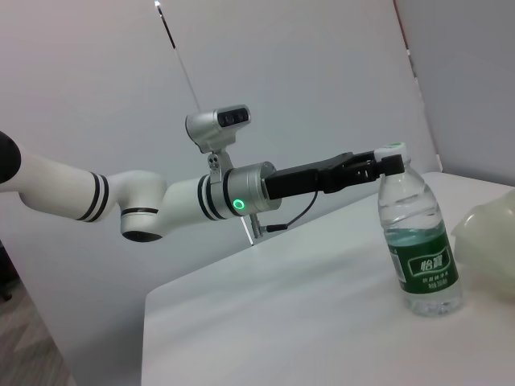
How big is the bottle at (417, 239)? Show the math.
Real size ≈ 18.2 cm
Edge pixels: (389, 144), (439, 315)
Size in pixels = sqrt((439 - 389)^2 + (315 - 144)^2) = 178 px
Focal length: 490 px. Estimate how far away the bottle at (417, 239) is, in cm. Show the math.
Depth = focal length * real size / size in pixels = 490 * 18.2 / 178 = 50.1 cm
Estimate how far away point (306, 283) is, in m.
0.687
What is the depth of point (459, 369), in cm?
42.1
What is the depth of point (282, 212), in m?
0.937
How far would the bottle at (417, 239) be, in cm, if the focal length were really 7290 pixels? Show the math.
Depth = focal length * real size / size in pixels = 7290 * 18.2 / 178 = 745.4 cm
